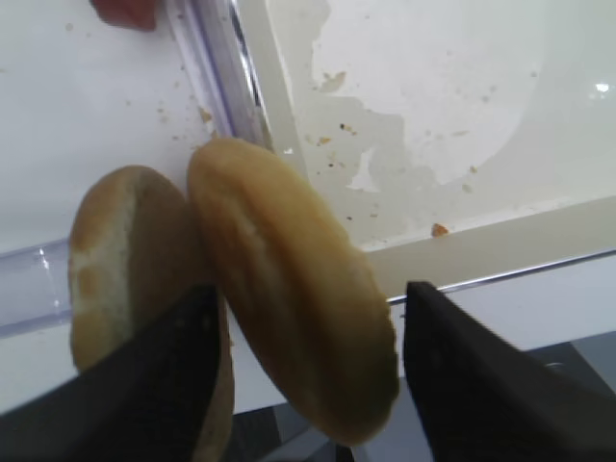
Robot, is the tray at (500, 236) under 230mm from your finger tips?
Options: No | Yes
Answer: Yes
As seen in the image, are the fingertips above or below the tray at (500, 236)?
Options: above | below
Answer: below
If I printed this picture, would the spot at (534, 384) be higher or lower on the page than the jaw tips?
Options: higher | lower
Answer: lower
